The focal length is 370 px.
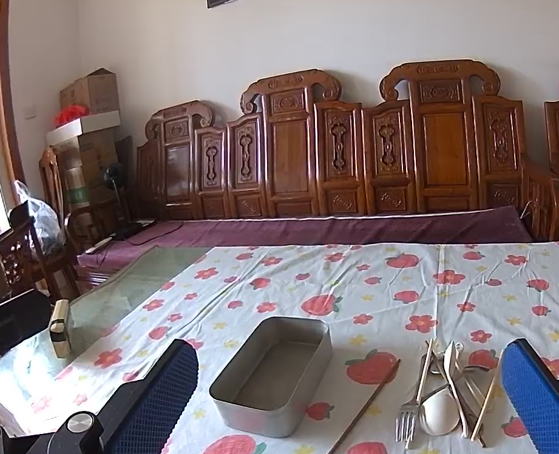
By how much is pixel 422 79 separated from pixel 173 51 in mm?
1397

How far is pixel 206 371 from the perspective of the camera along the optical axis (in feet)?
1.959

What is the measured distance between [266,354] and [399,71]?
52.42 inches

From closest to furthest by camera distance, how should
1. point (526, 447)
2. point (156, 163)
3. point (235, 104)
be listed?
1. point (526, 447)
2. point (235, 104)
3. point (156, 163)

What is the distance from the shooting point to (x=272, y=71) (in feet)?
5.720

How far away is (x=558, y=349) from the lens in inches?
17.12

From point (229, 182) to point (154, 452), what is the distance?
1.866 metres

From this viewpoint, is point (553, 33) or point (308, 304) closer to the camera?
point (308, 304)

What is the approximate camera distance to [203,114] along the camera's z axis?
6.378ft

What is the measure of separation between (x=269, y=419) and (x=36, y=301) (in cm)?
35.5

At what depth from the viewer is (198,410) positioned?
507mm

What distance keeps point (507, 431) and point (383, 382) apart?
195 millimetres

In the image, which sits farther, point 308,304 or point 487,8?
point 487,8

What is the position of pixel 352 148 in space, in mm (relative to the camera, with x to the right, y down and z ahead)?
(314, -349, 1605)

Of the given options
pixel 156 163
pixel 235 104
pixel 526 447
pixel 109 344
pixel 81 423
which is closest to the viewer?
pixel 81 423

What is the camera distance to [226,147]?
1906mm

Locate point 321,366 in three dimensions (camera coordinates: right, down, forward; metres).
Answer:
(0.058, 0.208, 0.528)

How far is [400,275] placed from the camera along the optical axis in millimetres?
782

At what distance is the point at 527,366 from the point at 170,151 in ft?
7.162

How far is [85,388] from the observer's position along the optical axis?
23.13 inches

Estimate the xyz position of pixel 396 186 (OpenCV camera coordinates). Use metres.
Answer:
(0.491, -0.175, 1.532)

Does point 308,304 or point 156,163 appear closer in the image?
point 308,304

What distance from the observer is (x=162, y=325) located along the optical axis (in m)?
0.773
